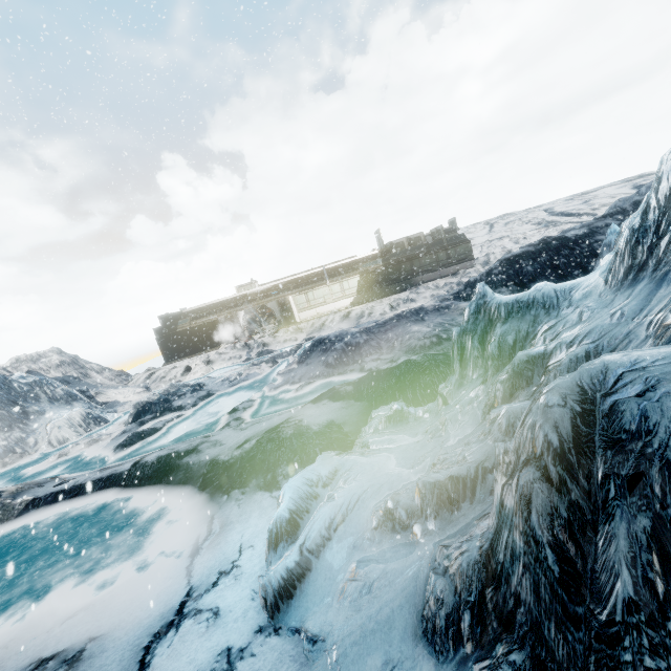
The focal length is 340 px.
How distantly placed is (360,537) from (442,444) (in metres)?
1.91

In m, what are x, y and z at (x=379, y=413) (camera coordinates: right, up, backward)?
(1.16, -2.09, -8.97)

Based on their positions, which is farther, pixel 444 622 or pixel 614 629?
pixel 444 622

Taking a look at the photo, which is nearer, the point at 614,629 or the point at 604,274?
the point at 614,629

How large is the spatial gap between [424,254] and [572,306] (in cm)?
2959

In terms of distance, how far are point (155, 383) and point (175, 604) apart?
2510 cm

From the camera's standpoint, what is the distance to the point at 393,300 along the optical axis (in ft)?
98.3

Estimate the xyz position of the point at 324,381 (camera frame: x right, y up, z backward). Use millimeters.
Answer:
(-516, -2136, -15711)

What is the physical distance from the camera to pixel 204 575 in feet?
20.0

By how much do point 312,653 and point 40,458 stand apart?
20658 millimetres

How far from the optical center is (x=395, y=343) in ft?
53.5

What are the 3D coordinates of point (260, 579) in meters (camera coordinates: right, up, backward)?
(-1.14, -3.71, -5.11)

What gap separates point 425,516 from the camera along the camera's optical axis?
4293 millimetres

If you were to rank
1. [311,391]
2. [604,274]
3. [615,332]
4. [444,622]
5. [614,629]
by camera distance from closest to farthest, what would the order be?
[614,629]
[444,622]
[615,332]
[604,274]
[311,391]

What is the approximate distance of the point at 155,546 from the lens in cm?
767

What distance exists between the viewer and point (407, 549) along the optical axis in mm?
4242

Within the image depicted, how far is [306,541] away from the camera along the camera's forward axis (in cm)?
539

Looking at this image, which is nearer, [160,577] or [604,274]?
[604,274]

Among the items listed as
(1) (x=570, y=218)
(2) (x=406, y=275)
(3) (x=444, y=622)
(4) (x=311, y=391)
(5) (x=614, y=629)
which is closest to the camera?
(5) (x=614, y=629)

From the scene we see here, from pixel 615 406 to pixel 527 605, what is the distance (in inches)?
57.3

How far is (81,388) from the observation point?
25.6 meters

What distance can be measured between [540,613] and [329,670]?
114 inches

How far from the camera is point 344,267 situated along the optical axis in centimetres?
3478
